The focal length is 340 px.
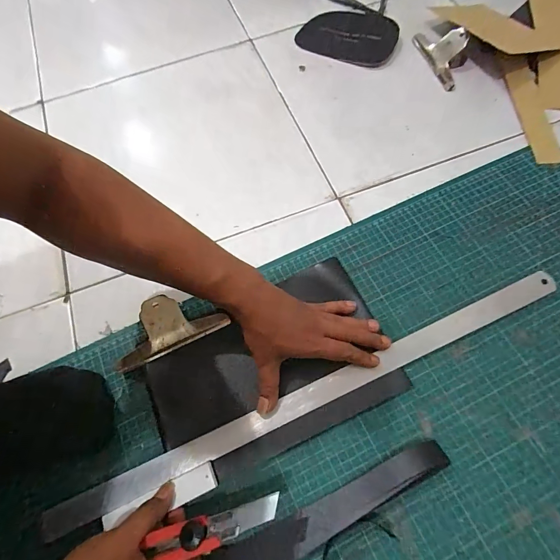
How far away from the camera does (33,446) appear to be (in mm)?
376

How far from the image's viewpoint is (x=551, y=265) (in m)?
0.43

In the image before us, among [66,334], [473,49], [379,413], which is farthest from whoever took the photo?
[473,49]

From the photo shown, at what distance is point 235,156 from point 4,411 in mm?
457

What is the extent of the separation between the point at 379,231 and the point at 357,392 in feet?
0.72

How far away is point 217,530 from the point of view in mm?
291

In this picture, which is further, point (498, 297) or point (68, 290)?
point (68, 290)

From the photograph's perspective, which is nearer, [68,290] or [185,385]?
[185,385]

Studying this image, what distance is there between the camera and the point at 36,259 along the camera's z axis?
1.569 feet

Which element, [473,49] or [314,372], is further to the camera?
[473,49]

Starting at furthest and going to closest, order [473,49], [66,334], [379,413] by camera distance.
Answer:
1. [473,49]
2. [66,334]
3. [379,413]

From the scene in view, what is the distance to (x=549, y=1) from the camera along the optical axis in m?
0.62

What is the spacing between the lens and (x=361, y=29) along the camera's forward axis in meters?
0.63

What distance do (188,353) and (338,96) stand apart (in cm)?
50.4

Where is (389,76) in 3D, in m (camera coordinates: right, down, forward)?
(0.190, -0.353, 0.589)

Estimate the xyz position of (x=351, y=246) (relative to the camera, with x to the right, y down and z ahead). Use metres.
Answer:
(0.097, -0.046, 0.463)

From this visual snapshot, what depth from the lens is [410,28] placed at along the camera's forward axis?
0.61 metres

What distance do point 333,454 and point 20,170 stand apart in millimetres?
388

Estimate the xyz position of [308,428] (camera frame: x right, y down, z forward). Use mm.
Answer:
(31, 162, 372)

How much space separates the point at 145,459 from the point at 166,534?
9.1cm

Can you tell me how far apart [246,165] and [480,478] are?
19.92 inches

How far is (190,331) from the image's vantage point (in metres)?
0.41

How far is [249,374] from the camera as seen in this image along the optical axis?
0.40m
